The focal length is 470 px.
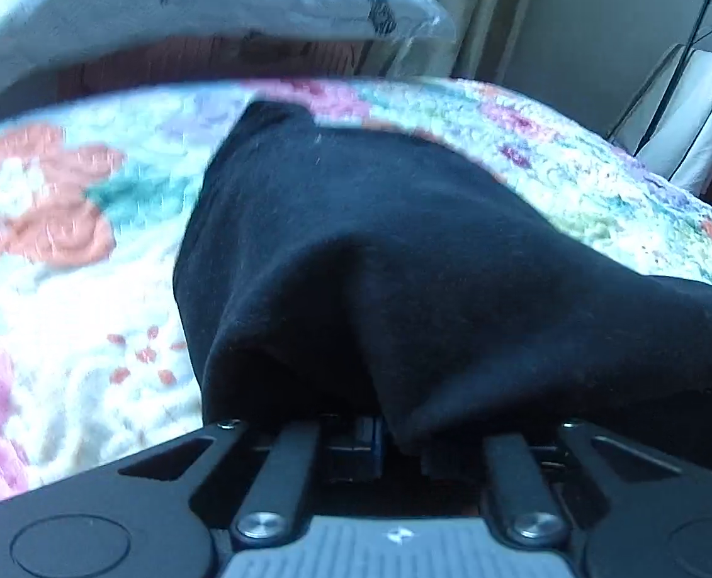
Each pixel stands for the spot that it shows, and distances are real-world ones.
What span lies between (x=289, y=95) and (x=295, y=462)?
0.43m

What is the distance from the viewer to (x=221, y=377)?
0.11 metres

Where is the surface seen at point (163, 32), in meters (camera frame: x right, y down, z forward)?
(-0.191, -0.246, 0.379)

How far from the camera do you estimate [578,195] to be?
48.5 cm

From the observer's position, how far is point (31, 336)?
0.17 m

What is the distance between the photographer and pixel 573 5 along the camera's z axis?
1.17 meters

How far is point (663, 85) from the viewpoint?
0.99 meters

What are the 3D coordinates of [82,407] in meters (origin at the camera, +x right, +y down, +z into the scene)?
(-0.105, 0.045, 0.153)

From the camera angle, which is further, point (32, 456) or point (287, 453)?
point (32, 456)

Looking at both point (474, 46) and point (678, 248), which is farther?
point (474, 46)

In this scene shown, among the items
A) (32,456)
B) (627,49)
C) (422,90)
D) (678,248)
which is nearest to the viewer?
(32,456)

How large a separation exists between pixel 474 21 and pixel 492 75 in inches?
8.05

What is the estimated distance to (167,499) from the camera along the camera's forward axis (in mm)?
66

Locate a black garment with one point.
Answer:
[391,269]

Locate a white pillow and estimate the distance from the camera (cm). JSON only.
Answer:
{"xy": [171, 11], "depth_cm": 36.7}

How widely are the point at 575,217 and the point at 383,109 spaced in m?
0.25

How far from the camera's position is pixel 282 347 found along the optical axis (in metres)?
0.10

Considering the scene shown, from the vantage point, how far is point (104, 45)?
0.34 m

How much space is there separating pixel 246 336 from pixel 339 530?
5.1 centimetres
